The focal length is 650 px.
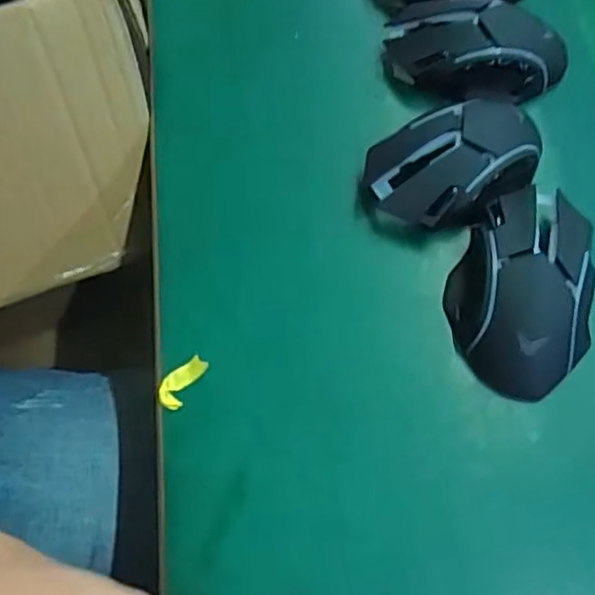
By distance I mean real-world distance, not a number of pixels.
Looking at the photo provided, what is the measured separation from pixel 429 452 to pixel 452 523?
3.5 centimetres

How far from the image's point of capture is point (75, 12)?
1.120 feet

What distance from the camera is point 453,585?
0.992ft

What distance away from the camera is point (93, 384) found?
0.446 metres

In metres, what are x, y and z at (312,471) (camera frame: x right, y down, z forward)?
(0.008, 0.088, 0.327)

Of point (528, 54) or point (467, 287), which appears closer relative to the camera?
point (467, 287)

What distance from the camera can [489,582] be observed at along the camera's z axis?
0.301 metres

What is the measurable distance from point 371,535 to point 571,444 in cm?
11.4

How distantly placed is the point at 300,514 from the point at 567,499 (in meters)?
0.135

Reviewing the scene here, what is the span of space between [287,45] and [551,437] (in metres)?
0.293

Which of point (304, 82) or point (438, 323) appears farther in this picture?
point (304, 82)

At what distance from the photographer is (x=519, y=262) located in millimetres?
333

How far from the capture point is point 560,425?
0.333 metres

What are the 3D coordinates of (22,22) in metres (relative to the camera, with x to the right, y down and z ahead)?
(-0.135, -0.136, 0.328)

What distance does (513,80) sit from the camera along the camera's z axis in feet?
1.319

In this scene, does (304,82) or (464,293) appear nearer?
(464,293)

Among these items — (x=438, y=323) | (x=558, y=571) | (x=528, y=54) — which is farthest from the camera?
(x=528, y=54)

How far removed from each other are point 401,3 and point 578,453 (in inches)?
11.87

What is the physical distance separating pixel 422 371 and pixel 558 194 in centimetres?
13.3

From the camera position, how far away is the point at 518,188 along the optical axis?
37.1 centimetres

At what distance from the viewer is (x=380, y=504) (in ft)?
1.049

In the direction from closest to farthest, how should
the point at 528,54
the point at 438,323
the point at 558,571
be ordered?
the point at 558,571 < the point at 438,323 < the point at 528,54

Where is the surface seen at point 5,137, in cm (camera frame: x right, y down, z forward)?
(-15.9, -8.8, 36.4)
